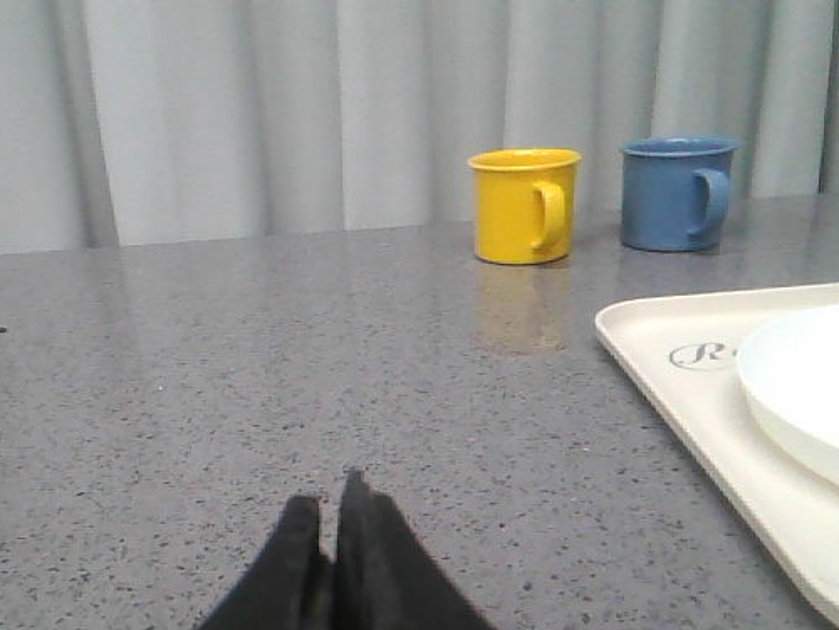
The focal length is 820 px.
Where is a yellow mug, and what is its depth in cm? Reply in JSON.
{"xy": [522, 225], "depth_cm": 56.2}
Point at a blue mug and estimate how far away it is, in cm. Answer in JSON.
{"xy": [675, 177], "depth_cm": 54.7}
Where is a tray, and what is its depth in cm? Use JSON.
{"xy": [675, 343], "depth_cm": 41.1}
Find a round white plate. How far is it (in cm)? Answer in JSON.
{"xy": [809, 362], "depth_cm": 36.3}
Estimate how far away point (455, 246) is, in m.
0.640
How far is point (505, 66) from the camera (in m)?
0.695
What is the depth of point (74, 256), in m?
0.713
